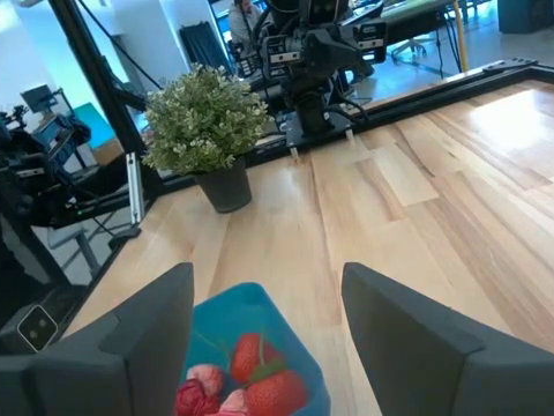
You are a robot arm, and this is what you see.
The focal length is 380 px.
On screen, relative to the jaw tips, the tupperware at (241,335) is lower.
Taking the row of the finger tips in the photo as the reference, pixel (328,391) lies below it.
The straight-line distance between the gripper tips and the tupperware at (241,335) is 0.20 meters.
